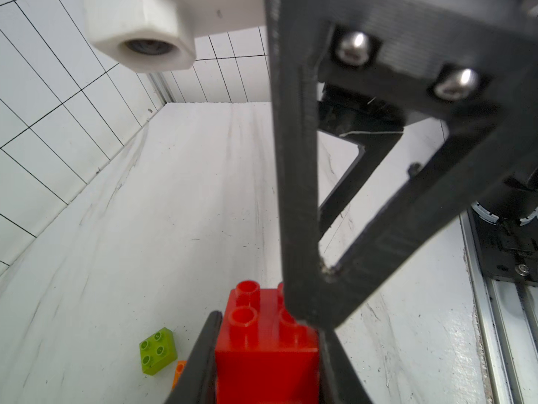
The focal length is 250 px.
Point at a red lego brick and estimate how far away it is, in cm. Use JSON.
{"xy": [265, 348], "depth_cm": 6.8}
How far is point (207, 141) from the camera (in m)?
0.534
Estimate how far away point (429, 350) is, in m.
0.247
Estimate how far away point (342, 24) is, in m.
0.046
